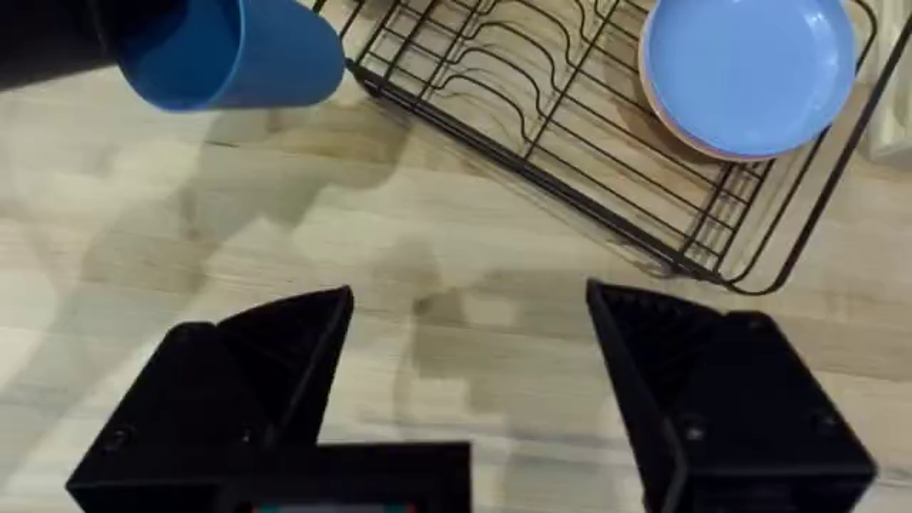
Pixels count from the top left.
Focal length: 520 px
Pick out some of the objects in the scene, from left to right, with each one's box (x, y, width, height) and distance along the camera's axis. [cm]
black wire dish rack: [314, 0, 598, 295], 48.7 cm
blue plate: [643, 0, 212, 157], 45.7 cm

